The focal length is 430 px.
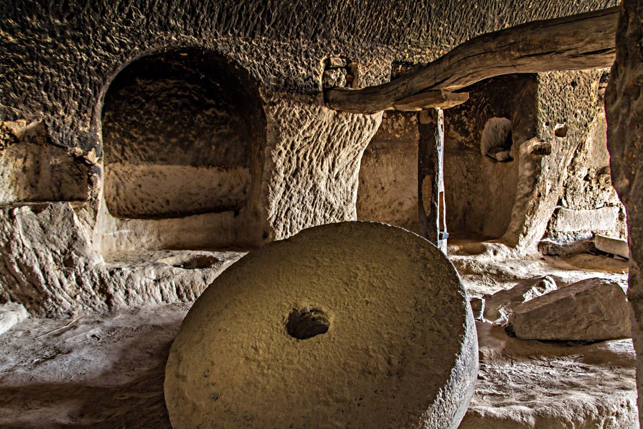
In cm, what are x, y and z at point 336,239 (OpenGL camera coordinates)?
(7, -12, -201)

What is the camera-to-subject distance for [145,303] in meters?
2.97

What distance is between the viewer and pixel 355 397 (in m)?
1.44

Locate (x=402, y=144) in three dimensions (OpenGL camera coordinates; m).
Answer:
(0.99, 0.86, -5.25)

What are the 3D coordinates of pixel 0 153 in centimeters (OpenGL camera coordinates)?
(-208, 40, -277)

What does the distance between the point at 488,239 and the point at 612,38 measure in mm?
3169

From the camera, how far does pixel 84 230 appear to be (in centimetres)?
280

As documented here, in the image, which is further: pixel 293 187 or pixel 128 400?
pixel 293 187

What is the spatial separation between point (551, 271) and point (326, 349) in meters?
3.47

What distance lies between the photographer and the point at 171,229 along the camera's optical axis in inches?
154

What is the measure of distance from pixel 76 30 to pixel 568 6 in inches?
179

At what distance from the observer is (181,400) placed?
166cm

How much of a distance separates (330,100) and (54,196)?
2271 millimetres

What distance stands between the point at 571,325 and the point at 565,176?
9.53 feet

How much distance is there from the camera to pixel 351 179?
4.21 m

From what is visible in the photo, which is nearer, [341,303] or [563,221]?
[341,303]

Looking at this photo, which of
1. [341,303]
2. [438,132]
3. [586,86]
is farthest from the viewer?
[586,86]

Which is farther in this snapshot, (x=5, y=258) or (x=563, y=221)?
(x=563, y=221)

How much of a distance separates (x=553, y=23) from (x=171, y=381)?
257 centimetres

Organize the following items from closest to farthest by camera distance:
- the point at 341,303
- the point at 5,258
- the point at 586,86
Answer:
the point at 341,303 → the point at 5,258 → the point at 586,86

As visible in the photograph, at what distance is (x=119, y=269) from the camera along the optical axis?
115 inches

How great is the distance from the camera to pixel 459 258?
4.29 meters

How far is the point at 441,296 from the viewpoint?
5.28ft
